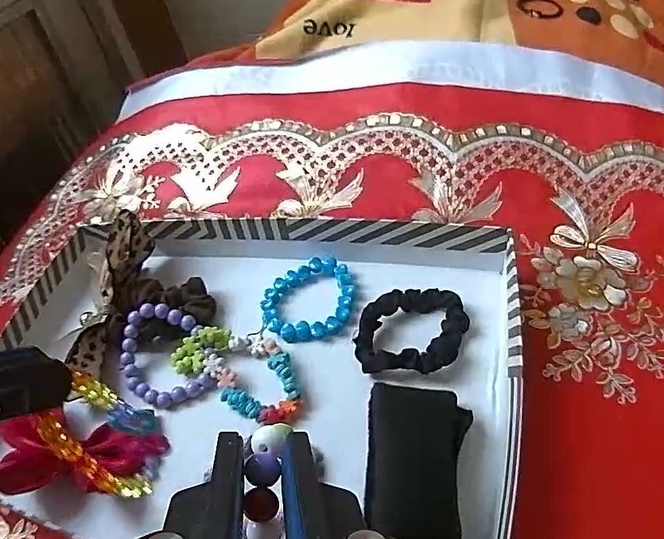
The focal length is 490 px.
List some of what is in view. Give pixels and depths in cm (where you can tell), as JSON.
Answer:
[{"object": "red bow", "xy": [28, 467], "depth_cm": 21.3}, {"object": "black pouch", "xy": [415, 452], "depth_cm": 20.0}, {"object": "multicoloured bead bracelet", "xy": [265, 504]}]

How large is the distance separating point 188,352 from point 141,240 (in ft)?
0.349

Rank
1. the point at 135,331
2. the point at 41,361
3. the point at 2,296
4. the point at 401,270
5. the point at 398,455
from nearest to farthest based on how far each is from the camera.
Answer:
the point at 41,361
the point at 398,455
the point at 135,331
the point at 401,270
the point at 2,296

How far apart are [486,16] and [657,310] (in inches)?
12.03

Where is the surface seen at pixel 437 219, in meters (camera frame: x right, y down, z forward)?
(0.078, -0.037, 0.356)

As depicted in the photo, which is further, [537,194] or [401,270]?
[537,194]

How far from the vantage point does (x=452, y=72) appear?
1.281 ft

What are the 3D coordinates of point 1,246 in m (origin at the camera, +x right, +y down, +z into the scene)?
(-0.432, -0.041, 0.545)

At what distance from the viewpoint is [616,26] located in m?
0.384

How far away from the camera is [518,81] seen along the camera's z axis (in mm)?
373

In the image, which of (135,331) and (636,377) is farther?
(135,331)

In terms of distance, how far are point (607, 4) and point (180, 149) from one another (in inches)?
18.54

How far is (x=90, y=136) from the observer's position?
68.3 cm

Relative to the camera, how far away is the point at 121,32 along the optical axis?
2.240ft

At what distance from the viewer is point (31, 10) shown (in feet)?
1.732

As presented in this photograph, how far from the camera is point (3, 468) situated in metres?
0.205

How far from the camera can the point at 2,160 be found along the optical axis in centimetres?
53.6

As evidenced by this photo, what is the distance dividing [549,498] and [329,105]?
34.8 cm
